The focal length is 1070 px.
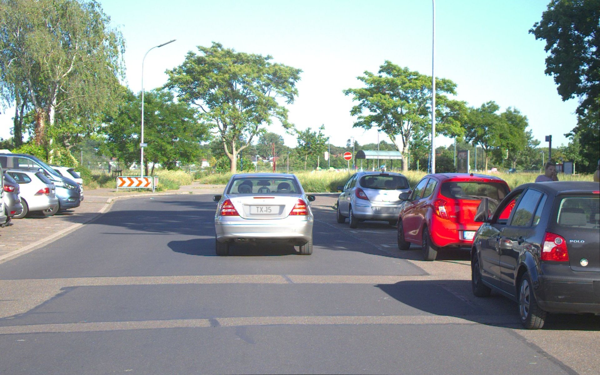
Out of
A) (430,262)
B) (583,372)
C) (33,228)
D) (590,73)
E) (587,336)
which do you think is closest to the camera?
(583,372)

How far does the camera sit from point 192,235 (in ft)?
81.1

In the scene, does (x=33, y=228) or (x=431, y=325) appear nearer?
(x=431, y=325)

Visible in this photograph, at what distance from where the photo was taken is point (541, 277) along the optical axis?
33.3 feet

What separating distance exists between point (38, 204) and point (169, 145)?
132 feet

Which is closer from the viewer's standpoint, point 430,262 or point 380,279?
point 380,279

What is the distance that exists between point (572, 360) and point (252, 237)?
28.9 feet

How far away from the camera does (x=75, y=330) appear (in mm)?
10452

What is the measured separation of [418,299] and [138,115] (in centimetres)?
5873

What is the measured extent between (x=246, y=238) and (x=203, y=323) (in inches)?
252

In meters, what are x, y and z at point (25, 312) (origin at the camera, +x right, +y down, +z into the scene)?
(-3.01, 1.42, 11.85)

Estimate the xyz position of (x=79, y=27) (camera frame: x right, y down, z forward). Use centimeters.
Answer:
(-1267, -898, 6214)

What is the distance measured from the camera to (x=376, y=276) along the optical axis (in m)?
15.8

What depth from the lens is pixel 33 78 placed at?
69.2 meters

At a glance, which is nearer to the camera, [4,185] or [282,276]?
[282,276]

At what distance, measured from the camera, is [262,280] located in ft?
48.7

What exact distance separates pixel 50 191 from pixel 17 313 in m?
20.5

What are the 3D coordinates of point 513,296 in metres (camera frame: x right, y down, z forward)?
(2.27, 1.18, 11.24)

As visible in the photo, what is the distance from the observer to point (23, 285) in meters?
14.6

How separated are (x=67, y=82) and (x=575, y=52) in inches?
1125

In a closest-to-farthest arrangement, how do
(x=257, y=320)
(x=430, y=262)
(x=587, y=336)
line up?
(x=587, y=336) → (x=257, y=320) → (x=430, y=262)

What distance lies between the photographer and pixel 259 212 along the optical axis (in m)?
17.4

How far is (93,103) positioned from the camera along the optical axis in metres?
60.0
